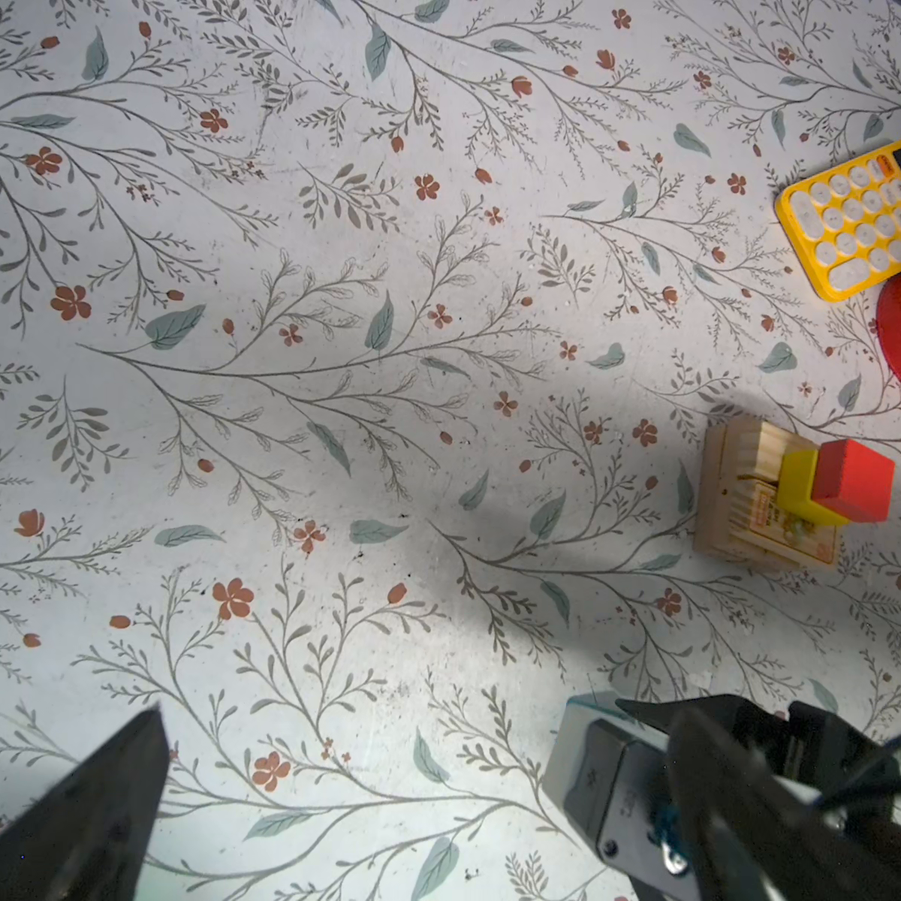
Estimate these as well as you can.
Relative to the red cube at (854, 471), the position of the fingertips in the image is lower.
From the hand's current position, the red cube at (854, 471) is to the right.
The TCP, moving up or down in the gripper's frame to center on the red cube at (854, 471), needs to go 0.033m down.
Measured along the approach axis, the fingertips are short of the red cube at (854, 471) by 0.155m.
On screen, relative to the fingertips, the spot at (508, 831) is lower.
